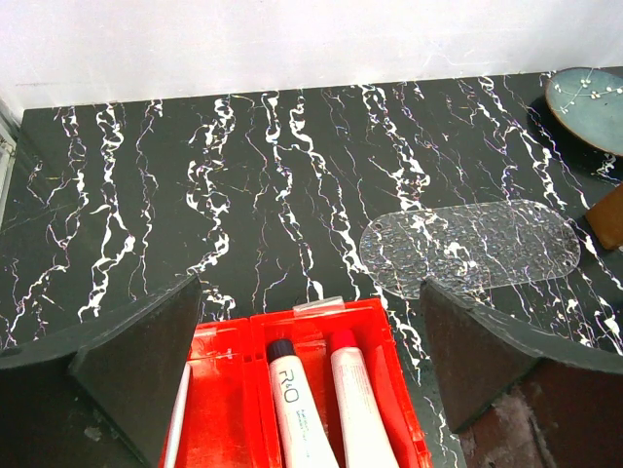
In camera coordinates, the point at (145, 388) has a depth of 0.10 meters.
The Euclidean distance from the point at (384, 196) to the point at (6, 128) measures 0.52 meters.
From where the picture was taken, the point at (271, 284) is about 0.43 meters away.
